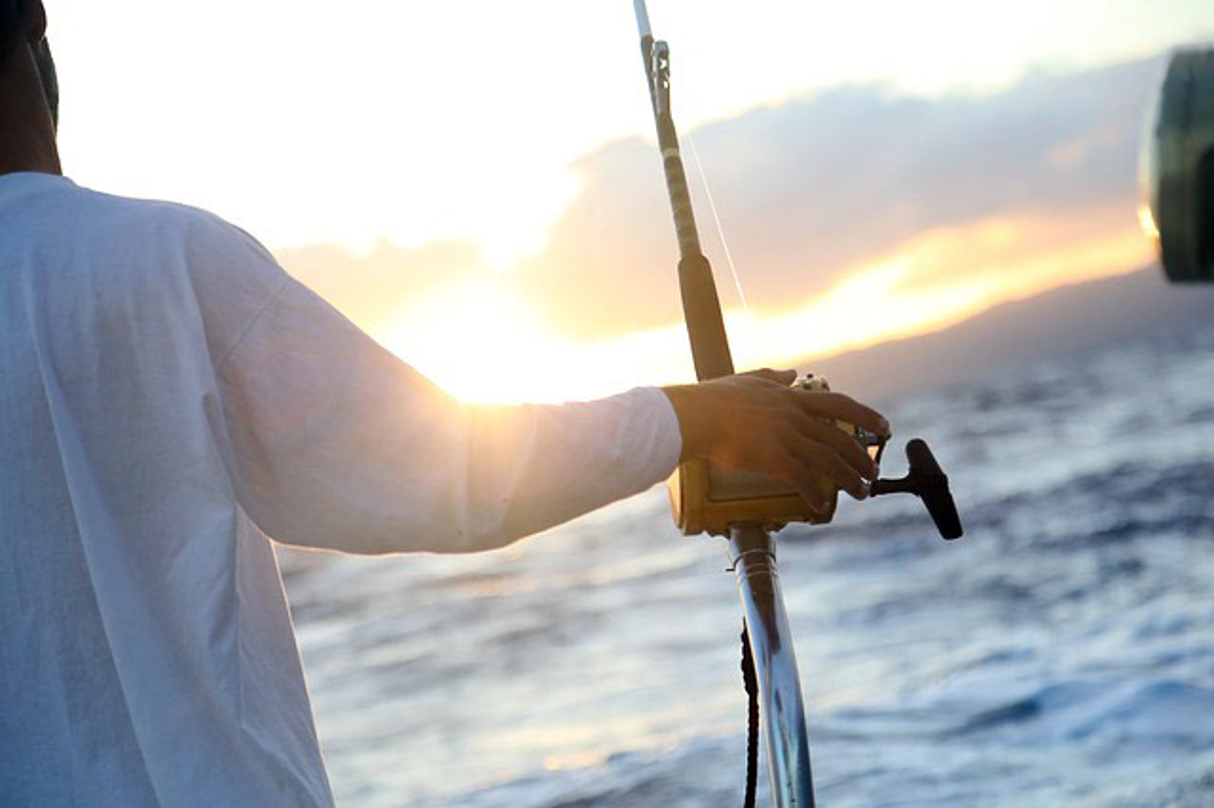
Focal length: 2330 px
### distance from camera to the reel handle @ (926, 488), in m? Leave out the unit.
1.932

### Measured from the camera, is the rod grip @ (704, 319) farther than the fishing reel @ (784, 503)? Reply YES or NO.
YES.

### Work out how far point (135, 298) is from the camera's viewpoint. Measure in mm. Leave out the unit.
1653

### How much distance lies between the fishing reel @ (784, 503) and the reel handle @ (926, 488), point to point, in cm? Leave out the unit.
13.9

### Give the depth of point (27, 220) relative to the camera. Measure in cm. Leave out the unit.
166.3

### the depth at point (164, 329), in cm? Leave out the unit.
165.9

